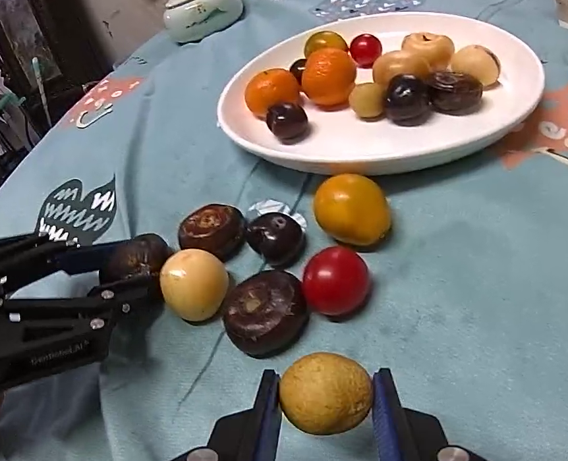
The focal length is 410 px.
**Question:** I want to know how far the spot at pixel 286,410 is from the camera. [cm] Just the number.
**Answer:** 10.8

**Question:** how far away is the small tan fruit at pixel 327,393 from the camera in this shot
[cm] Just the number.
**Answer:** 10.2

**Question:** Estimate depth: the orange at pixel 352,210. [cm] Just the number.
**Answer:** 20.0

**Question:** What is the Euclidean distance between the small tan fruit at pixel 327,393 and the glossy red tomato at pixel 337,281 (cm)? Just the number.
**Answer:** 8.0

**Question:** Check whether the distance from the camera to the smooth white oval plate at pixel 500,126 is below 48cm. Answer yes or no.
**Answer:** yes

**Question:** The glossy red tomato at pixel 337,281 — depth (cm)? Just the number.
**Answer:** 17.8

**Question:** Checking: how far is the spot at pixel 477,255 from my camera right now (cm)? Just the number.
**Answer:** 18.4

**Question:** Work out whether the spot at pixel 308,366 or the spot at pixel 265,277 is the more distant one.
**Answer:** spot at pixel 265,277

